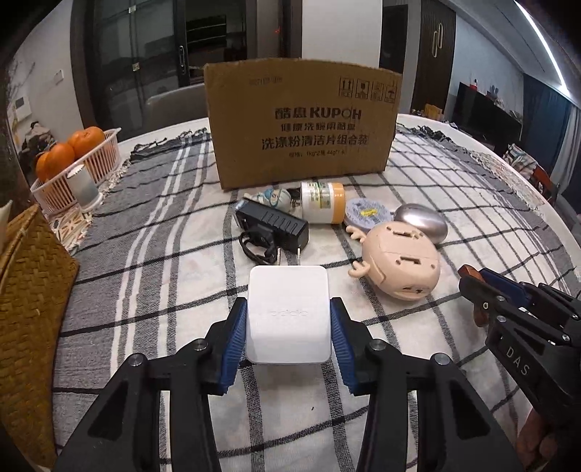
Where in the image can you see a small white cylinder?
(85,187)

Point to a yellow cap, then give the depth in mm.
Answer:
[337,204], 192 mm

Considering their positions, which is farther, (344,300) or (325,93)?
(325,93)

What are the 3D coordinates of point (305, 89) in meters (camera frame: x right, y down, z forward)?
(0.018, -0.159, 0.185)

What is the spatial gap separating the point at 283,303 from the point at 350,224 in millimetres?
117

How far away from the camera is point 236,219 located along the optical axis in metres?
0.20

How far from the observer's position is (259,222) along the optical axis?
18.5 cm

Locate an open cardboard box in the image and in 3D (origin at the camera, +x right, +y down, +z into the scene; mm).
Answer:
(301,123), at (15, -132, 214)

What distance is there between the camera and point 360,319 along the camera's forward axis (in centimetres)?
15.0

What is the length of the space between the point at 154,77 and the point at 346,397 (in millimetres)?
1769

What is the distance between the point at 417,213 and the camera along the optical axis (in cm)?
19.4

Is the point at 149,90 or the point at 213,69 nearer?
the point at 213,69

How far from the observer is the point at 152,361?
0.07 meters

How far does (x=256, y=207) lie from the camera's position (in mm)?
194

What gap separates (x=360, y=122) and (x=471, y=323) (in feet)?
0.80

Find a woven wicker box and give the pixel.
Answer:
(29, 298)

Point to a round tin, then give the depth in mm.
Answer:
(367, 214), 202 mm

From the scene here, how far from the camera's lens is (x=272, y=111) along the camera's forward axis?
0.20m

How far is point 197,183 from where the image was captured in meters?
0.28

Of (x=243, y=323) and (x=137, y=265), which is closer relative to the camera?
(x=243, y=323)

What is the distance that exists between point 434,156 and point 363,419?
0.48 m

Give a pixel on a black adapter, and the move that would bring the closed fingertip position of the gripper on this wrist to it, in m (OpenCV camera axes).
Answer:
[272,225], offset (-0.012, -0.052, 0.049)

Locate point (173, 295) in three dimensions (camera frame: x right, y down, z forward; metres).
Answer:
(-0.093, 0.039, 0.161)
